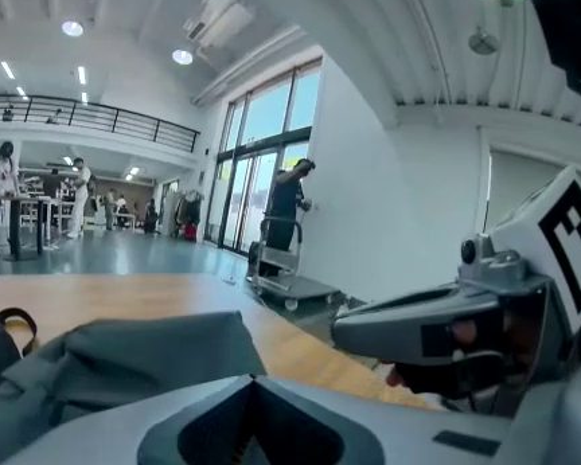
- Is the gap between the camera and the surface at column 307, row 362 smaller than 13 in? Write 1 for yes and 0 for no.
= 0
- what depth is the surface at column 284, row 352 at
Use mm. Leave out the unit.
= 431
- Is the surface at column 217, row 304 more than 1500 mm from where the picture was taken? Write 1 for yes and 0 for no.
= 0
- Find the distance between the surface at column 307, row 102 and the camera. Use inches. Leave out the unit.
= 152.6
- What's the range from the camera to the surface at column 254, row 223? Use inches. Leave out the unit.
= 174.4
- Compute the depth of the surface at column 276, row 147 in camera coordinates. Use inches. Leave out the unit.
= 166.1
